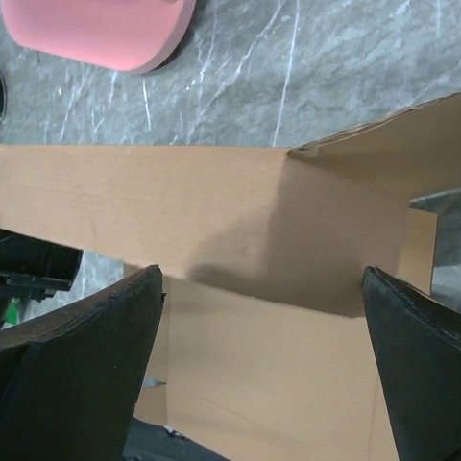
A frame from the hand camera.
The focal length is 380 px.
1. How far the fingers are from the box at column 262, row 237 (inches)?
0.6
